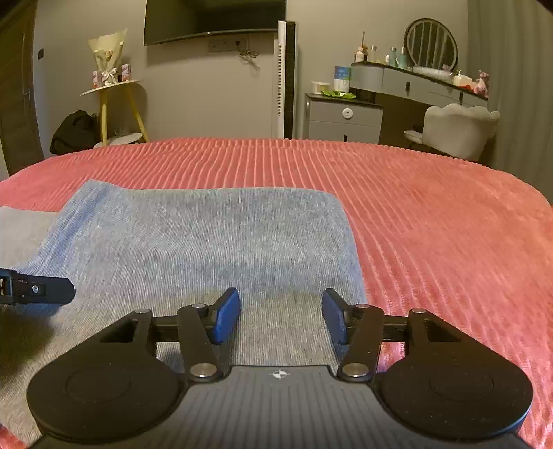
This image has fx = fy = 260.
How far away does the bluish-looking panel at [207, 238] sit from the point where this was shot? Use cm.
19.6
Seen from the camera, which is farther off, the spot at pixel [336, 308] or the spot at pixel [243, 75]?
spot at pixel [243, 75]
Find the distance between the spot at pixel [346, 32] and the camera. Use cm.
123.3
How far back from the lens is the spot at pixel [127, 162]? Use cm.
41.5
Pick the farther one: the spot at pixel [358, 221] or the spot at pixel [482, 173].
spot at pixel [482, 173]
please estimate depth for the spot at pixel [178, 198]
Use cm.
23.4
Work out how far the bluish-looking panel at [207, 238] is from the spot at pixel [358, 221]. Use cm.
14.8
